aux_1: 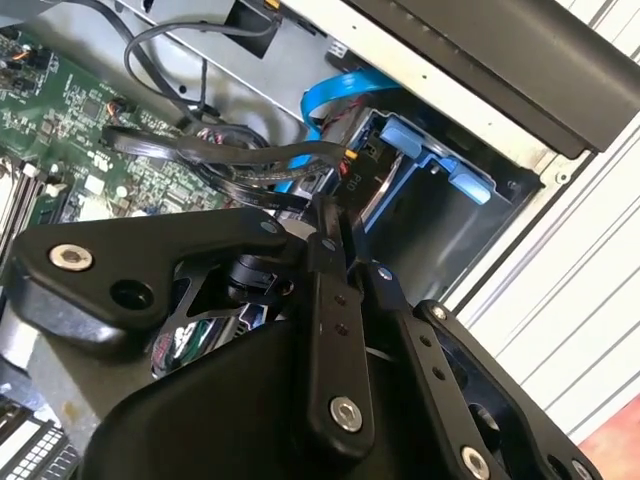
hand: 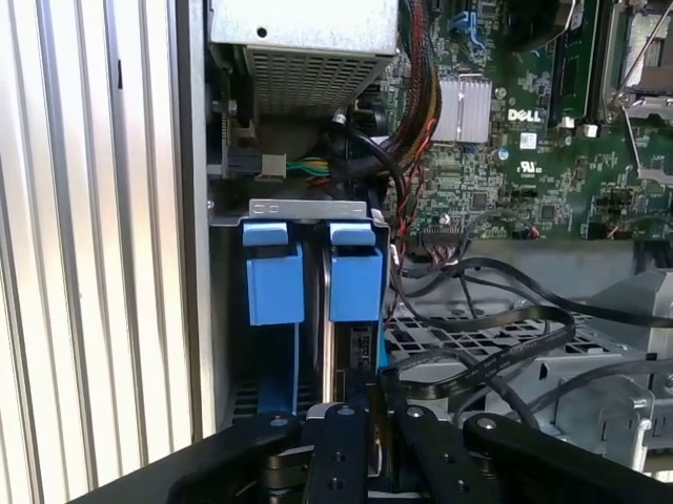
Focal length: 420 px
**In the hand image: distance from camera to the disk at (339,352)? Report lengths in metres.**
approximately 0.177 m

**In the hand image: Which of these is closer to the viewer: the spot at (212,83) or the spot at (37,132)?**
the spot at (212,83)

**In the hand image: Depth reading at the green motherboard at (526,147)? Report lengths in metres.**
approximately 0.312 m

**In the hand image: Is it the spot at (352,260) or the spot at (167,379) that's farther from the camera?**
the spot at (167,379)

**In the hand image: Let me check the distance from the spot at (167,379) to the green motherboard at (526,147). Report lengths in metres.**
approximately 0.321 m

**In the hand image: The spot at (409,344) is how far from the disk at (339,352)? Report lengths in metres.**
approximately 0.103 m

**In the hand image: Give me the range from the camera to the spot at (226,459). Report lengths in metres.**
approximately 0.090 m

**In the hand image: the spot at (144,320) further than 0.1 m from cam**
yes

